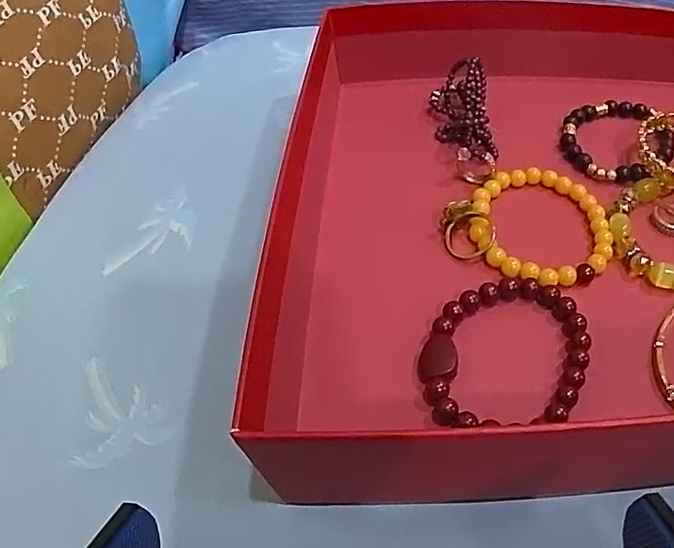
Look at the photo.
Which of the spot at x=27, y=297 and the spot at x=615, y=543 is at the greater distance from the camera?
a: the spot at x=615, y=543 b: the spot at x=27, y=297
-> b: the spot at x=27, y=297
How far back from the lens is the spot at x=97, y=417?
a: 11 centimeters b: 36 centimeters c: 66 centimeters d: 20 centimeters
-> d: 20 centimeters
How much distance lies between the spot at x=27, y=297 and the spot at x=534, y=502, point to point?
a: 23 centimeters b: 12 centimeters c: 6 centimeters
-> a: 23 centimeters
The spot at x=278, y=292 is how far from the camera?
a: 18 centimeters b: 10 centimeters
-> a: 18 centimeters
Find the real distance, not the image one, between the spot at x=234, y=505 and the spot at x=97, y=417.
a: 10 centimeters b: 7 centimeters
-> b: 7 centimeters
Tell me the distance from the camera to the spot at x=81, y=68.
a: 31 centimeters b: 65 centimeters
-> a: 31 centimeters
